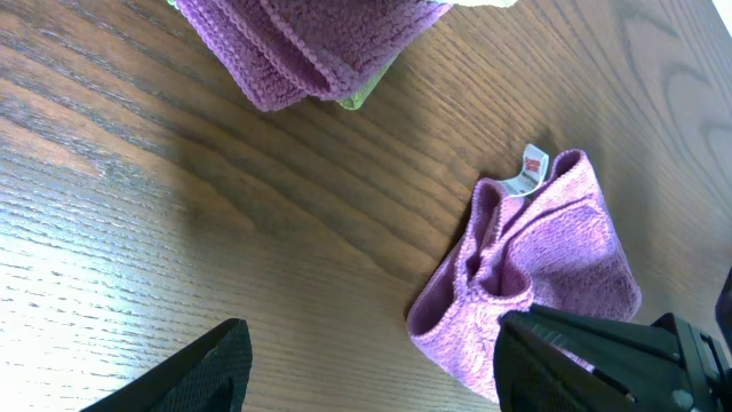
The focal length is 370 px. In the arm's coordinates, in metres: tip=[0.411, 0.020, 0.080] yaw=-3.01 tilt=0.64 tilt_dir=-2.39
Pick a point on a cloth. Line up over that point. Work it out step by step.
Cloth: at (538, 253)
Spot straight below the gripper: (266, 261)
Error right in the picture ≈ 0.165 m
Error up in the picture ≈ -0.010 m (measured in the arm's xy plane; from this camera angle, the point appears above the landing spot)
Picture right, in the arm's axes = (cos(yaw), sin(yaw)) = (cos(-3.01), sin(-3.01)) = (-0.991, -0.131)
Picture up, in the arm's axes = (-sin(yaw), cos(yaw)) = (0.131, -0.991)
Move = error right × picture right + error up × picture up = 0.165 × (-0.991, -0.131) + (-0.010) × (0.131, -0.991) = (-0.165, -0.012) m
Goal = tip + move = (0.411, 0.020) + (-0.165, -0.012) = (0.246, 0.008) m
Distance to move = √((-0.165)² + (-0.012)²) = 0.165 m
Already lined up (within 0.02 m)? 0.165 ≥ 0.02, so no
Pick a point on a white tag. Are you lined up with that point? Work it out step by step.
White tag: at (524, 183)
Spot straight below the gripper: (266, 261)
Error right in the picture ≈ 0.156 m
Error up in the picture ≈ 0.035 m
Picture right, in the arm's axes = (cos(yaw), sin(yaw)) = (cos(-3.01), sin(-3.01)) = (-0.991, -0.131)
Picture up, in the arm's axes = (-sin(yaw), cos(yaw)) = (0.131, -0.991)
Move = error right × picture right + error up × picture up = 0.156 × (-0.991, -0.131) + 0.035 × (0.131, -0.991) = (-0.150, -0.055) m
Goal = tip + move = (0.411, 0.020) + (-0.150, -0.055) = (0.261, -0.035) m
Distance to move = √((-0.150)² + (-0.055)²) = 0.160 m
Lined up (within 0.02 m)? 0.160 ≥ 0.02, so no
